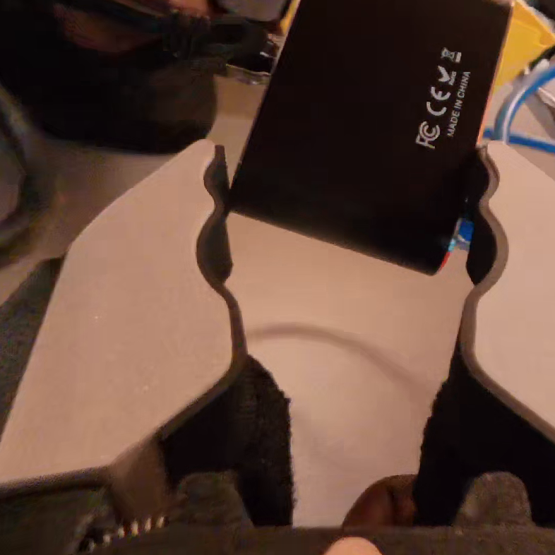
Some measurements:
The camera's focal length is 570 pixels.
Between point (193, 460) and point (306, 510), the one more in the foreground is point (193, 460).
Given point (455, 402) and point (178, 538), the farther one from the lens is point (455, 402).
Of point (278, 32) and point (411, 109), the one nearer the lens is point (411, 109).
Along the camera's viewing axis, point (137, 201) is 11 centimetres out.
